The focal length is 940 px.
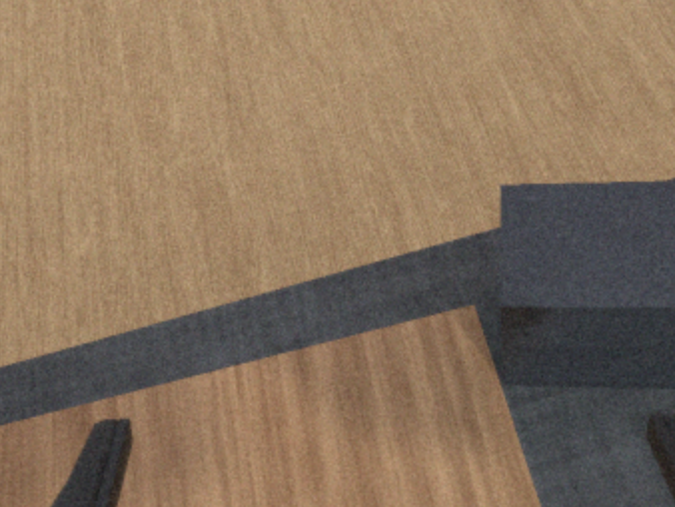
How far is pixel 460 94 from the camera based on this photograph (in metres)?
1.158

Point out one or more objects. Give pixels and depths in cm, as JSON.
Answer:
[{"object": "block", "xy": [656, 284], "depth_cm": 17.4}]

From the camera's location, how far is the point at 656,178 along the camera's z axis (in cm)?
104.4

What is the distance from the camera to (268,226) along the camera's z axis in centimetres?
109.8

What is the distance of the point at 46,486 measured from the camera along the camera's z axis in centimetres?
21.0

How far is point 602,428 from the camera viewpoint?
19.6 centimetres

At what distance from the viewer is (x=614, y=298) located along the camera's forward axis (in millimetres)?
174

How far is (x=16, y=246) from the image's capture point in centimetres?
114.7

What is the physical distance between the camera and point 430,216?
1.067m
